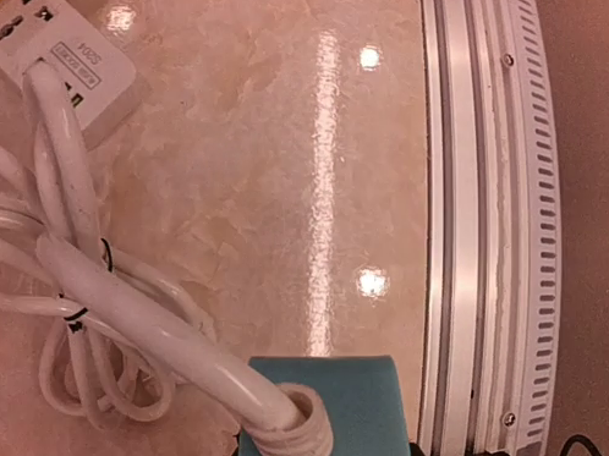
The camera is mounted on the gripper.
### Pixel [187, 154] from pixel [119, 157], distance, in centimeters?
The distance is about 3.8 centimeters.

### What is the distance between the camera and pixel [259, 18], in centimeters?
About 24.7 centimeters from the camera.

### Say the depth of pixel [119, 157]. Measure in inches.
8.5 inches.

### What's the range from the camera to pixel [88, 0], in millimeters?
Somewhere near 217 millimeters.

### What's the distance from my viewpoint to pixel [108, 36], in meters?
0.219 meters from the camera.

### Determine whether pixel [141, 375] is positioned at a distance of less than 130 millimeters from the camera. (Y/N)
N

